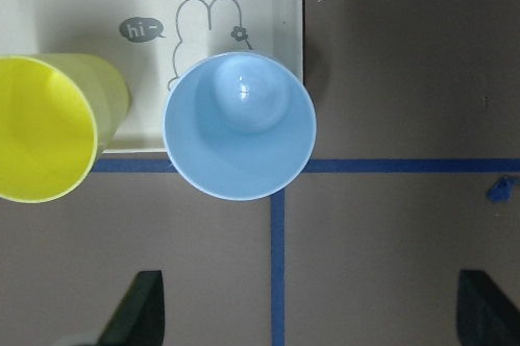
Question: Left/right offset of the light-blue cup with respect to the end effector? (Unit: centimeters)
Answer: 3.8 centimetres to the left.

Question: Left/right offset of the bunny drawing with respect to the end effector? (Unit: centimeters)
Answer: 5.9 centimetres to the left.

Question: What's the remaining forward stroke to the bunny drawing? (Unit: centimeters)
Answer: 16.2 centimetres.

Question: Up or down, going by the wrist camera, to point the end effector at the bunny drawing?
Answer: Up.

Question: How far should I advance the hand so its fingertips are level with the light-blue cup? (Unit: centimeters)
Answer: 16.4 centimetres.

